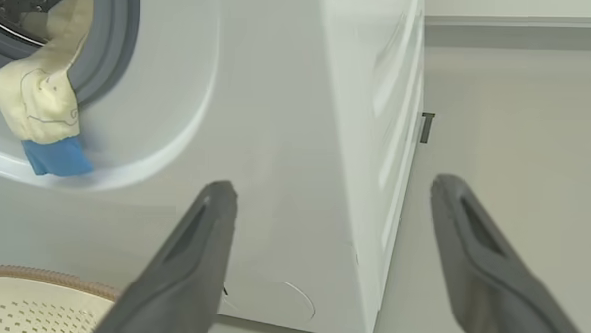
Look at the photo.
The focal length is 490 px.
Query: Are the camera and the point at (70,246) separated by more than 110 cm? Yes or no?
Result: No.
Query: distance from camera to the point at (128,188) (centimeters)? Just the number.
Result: 45.2
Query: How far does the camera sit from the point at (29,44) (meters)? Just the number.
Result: 0.501
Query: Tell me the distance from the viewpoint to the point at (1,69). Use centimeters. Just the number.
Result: 43.8
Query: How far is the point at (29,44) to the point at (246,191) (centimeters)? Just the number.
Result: 28.3
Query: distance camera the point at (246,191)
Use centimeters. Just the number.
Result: 40.0
